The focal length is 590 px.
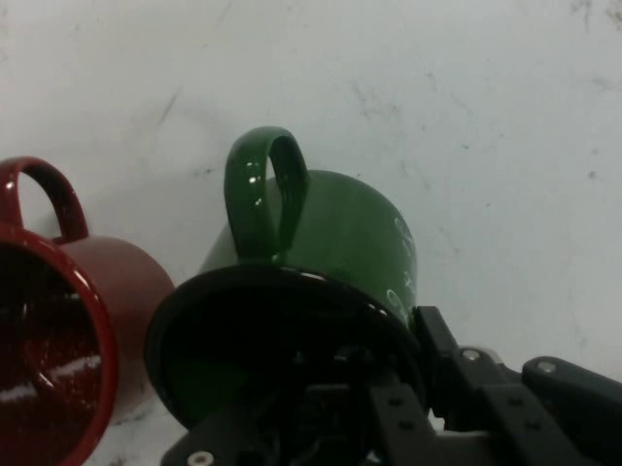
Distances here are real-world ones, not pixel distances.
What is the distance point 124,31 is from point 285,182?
6.54 inches

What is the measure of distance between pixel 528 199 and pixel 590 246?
36 mm

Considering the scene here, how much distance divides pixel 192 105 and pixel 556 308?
202mm

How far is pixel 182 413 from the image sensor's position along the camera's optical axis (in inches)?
6.78

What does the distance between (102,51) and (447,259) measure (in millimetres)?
202

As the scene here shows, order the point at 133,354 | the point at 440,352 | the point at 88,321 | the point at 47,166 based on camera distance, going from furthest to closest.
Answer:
the point at 88,321 > the point at 47,166 > the point at 133,354 > the point at 440,352

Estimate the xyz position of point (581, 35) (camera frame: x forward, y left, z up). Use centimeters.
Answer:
(27.6, -12.5, 9.2)

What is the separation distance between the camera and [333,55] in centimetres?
28.8

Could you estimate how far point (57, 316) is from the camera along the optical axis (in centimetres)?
29.8

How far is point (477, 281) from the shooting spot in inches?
11.16

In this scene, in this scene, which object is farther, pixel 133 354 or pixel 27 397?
pixel 27 397

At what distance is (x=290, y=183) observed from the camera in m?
0.18

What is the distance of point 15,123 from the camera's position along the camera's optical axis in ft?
1.00

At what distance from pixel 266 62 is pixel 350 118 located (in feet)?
0.16

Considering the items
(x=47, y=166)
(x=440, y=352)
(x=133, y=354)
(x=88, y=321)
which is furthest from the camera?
(x=88, y=321)

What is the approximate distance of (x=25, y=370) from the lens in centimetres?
29.4

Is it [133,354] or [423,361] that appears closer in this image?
[423,361]

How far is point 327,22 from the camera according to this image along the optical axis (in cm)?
28.8

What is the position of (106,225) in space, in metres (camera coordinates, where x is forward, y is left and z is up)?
(0.301, 0.104, 0.003)

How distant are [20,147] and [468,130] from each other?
226 millimetres

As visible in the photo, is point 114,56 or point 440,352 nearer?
point 440,352

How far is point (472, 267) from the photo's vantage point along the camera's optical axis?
0.930 feet

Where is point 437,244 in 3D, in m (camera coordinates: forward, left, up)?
(0.285, -0.061, -0.006)
